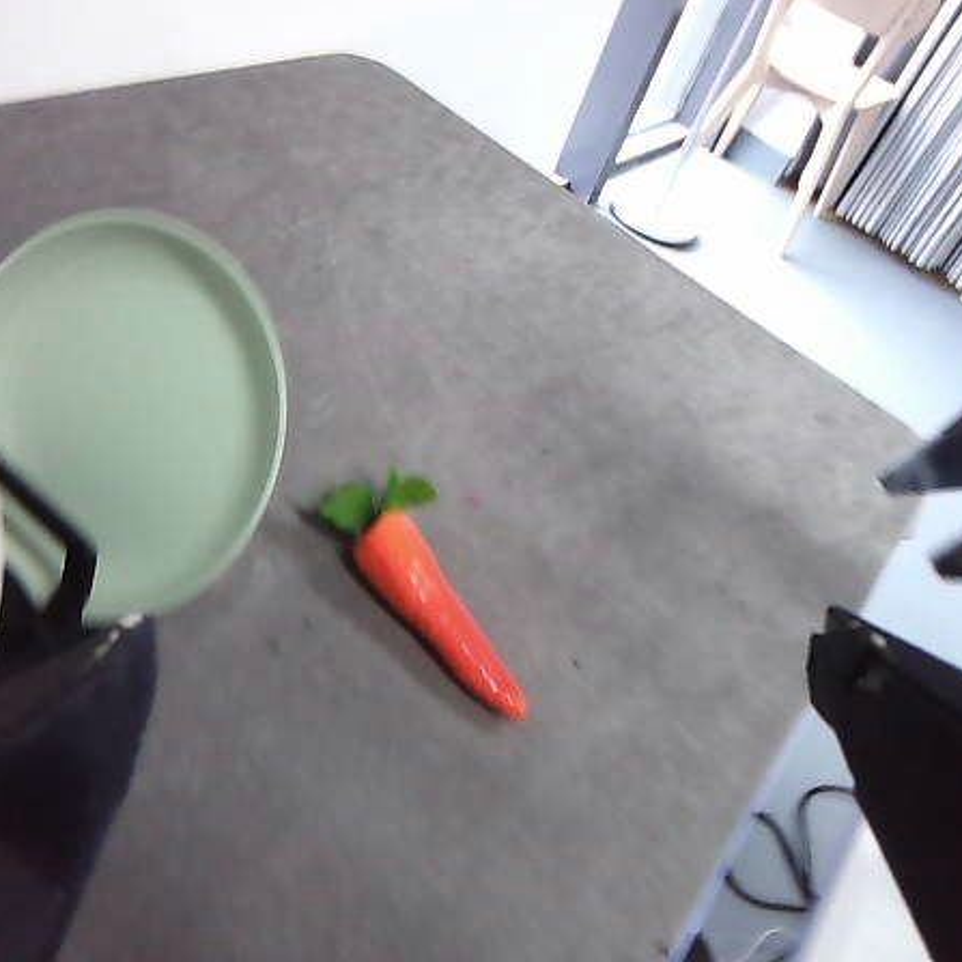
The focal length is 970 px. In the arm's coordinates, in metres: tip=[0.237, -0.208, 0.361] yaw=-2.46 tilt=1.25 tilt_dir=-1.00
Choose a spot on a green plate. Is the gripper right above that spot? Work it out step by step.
Green plate: at (121, 412)
Where the gripper would land: below the image
Offset right in the image ~ -0.123 m
Offset up in the image ~ 0.325 m
Image right, in the arm's axes = (cos(yaw), sin(yaw)) = (cos(-2.46), sin(-2.46)) = (-0.777, -0.630)
Image up, in the arm's axes = (-sin(yaw), cos(yaw)) = (0.630, -0.777)
Move = offset right * image right + offset up * image up = -0.123 * (-0.777, -0.630) + 0.325 * (0.630, -0.777) = (0.300, -0.175) m
Target = tip + move = (0.237, -0.208) + (0.300, -0.175) = (0.537, -0.383) m
Distance to move = sqrt(0.300**2 + (-0.175)**2) = 0.347 m
Lined up (within 0.02 m)? 0.347 >= 0.02, so no
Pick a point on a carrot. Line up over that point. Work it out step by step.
Carrot: at (437, 612)
Where the gripper would land: below the image
Offset right in the image ~ 0.067 m
Offset up in the image ~ 0.276 m
Image right, in the arm's axes = (cos(yaw), sin(yaw)) = (cos(-2.46), sin(-2.46)) = (-0.777, -0.630)
Image up, in the arm's axes = (-sin(yaw), cos(yaw)) = (0.630, -0.777)
Move = offset right * image right + offset up * image up = 0.067 * (-0.777, -0.630) + 0.276 * (0.630, -0.777) = (0.122, -0.257) m
Target = tip + move = (0.237, -0.208) + (0.122, -0.257) = (0.359, -0.465) m
Distance to move = sqrt(0.122**2 + (-0.257)**2) = 0.284 m
Lined up before moving (within 0.02 m)? 0.284 >= 0.02, so no
